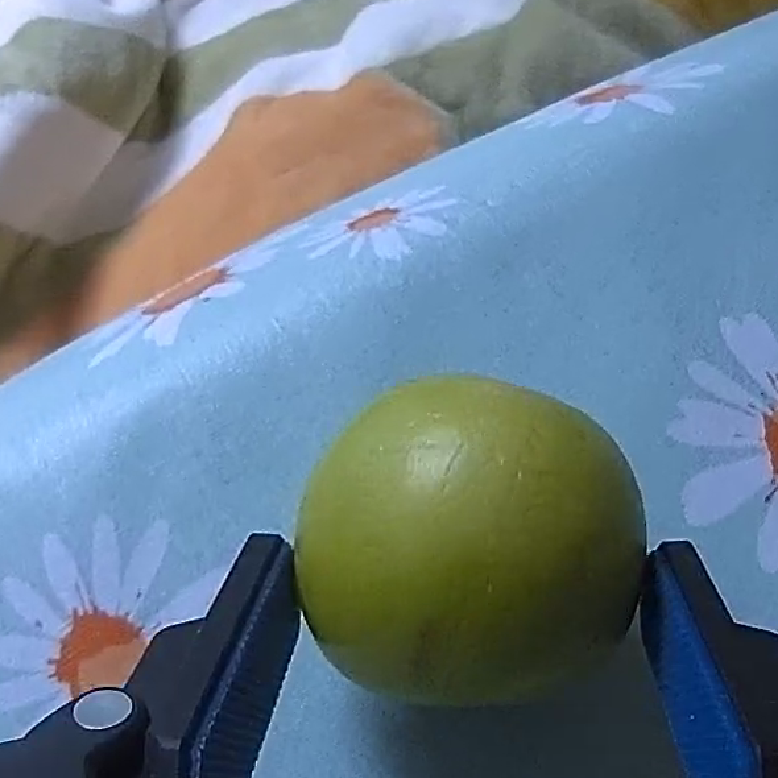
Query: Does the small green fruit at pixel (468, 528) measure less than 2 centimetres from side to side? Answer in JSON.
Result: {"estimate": false}
